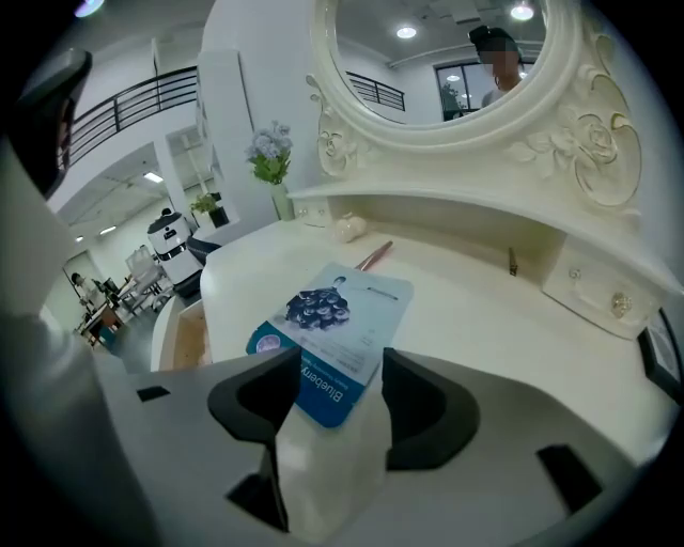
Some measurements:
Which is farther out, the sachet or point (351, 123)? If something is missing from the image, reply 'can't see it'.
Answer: Point (351, 123).
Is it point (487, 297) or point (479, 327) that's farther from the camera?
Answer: Point (487, 297).
